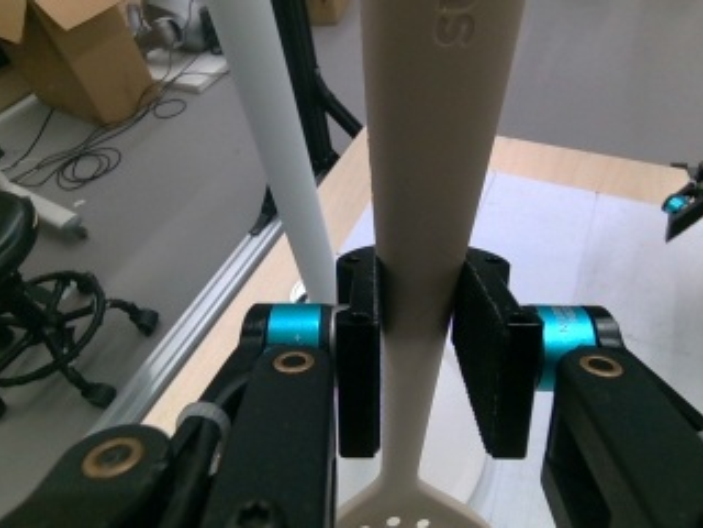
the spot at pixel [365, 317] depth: 0.08 m.
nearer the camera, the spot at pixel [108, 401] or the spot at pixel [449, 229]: The spot at pixel [449, 229].
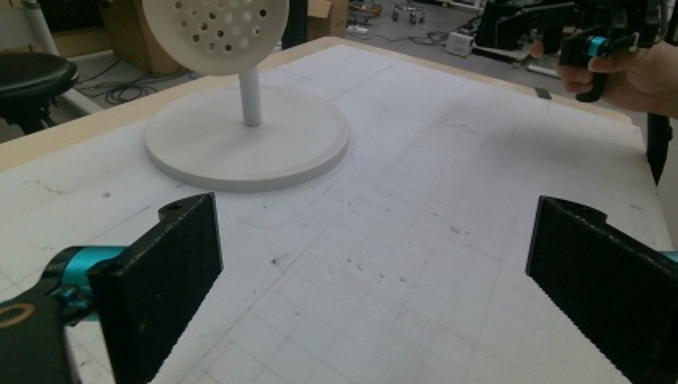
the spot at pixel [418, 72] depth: 0.58 m.
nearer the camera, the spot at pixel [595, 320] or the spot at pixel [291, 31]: The spot at pixel [595, 320].
